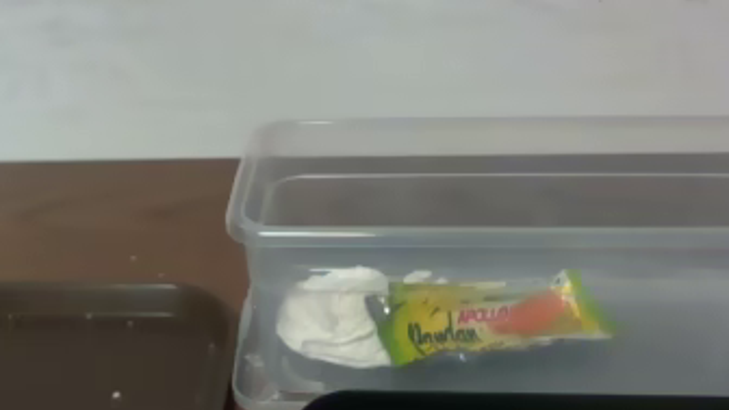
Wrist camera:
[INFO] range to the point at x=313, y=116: 61 centimeters
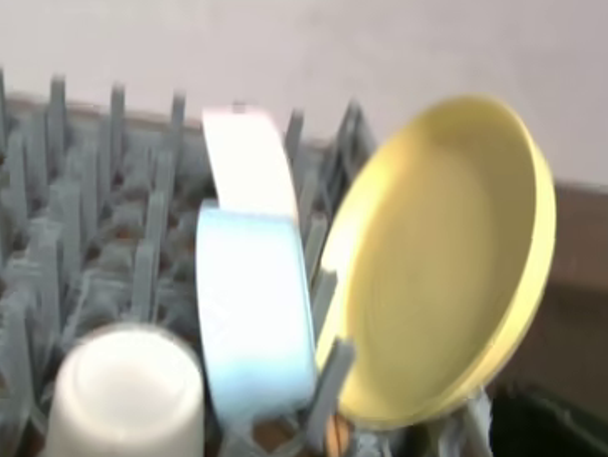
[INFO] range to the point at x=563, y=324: 48 centimeters
